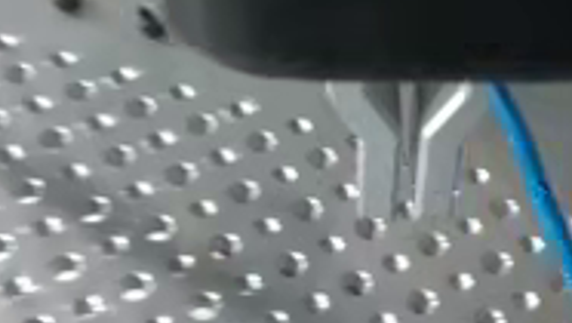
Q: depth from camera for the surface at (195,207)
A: Approximately 28.4 cm.
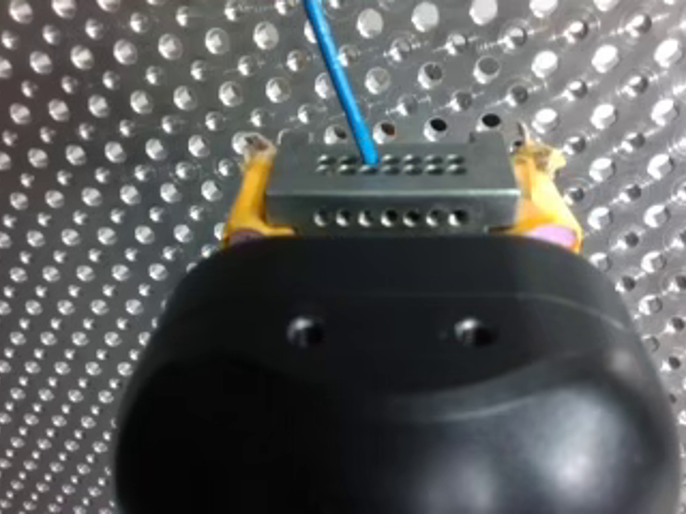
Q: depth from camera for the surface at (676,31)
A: Approximately 20.9 cm.
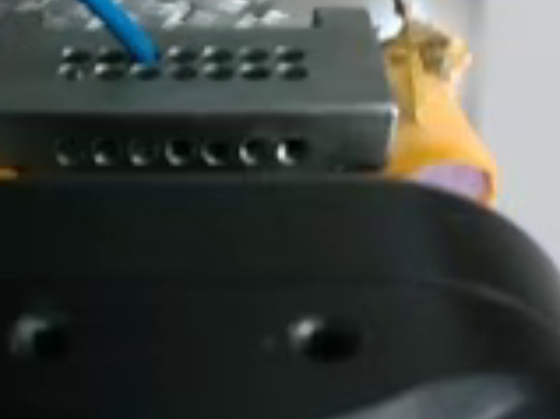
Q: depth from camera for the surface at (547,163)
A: Approximately 32.3 cm.
